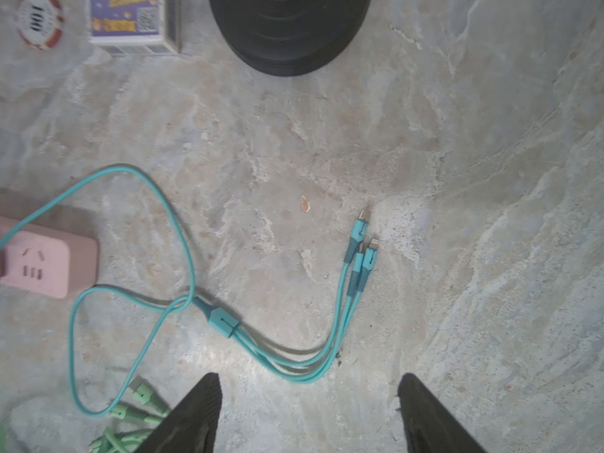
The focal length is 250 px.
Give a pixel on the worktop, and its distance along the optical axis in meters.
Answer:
(506,235), 0.182 meters

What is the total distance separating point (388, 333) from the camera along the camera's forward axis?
0.20 metres

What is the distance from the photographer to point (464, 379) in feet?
0.62

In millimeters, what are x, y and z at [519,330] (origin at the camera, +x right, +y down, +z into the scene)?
(164, 73, 183)

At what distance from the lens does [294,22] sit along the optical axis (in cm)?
18.3

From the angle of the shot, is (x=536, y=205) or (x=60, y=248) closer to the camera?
(x=536, y=205)

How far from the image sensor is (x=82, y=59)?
0.22 m

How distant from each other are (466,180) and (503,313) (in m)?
0.10

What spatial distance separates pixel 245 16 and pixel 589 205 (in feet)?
0.88

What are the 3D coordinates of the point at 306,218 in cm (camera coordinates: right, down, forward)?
(0.4, -0.5, 20.3)

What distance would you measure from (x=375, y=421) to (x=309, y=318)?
0.10 m

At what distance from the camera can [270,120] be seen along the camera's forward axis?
0.665ft

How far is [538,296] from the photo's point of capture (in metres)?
0.18

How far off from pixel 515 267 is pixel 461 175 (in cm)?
7.4

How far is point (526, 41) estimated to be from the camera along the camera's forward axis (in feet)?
0.58

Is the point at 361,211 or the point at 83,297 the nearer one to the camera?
the point at 361,211

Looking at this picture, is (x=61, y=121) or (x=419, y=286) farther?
(x=61, y=121)

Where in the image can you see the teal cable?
[231, 325]

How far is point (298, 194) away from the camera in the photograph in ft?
0.66
